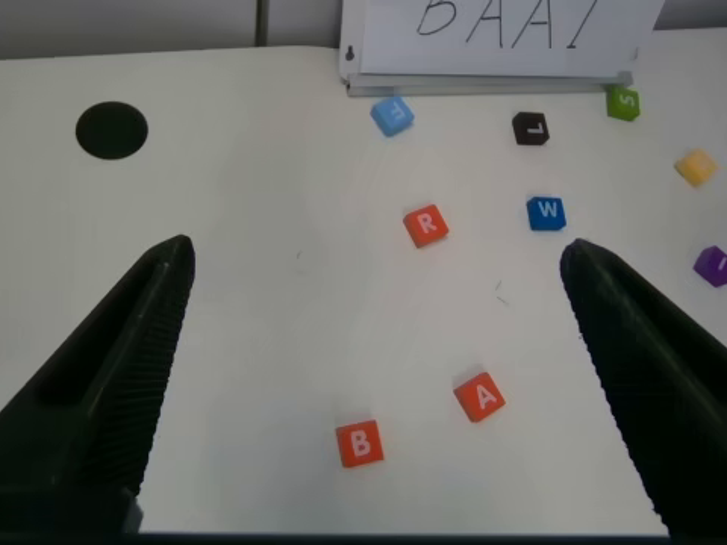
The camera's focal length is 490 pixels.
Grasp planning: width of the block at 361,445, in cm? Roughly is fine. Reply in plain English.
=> The block at 361,445 is roughly 3 centimetres across.
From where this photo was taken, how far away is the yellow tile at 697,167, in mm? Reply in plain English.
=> The yellow tile at 697,167 appears at a camera distance of 523 millimetres.
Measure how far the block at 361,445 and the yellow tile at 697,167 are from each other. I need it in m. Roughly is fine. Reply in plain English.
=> Taking depth into account, the block at 361,445 and the yellow tile at 697,167 are 0.47 metres apart.
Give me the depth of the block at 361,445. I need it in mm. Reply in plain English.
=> The block at 361,445 appears at a camera distance of 365 millimetres.
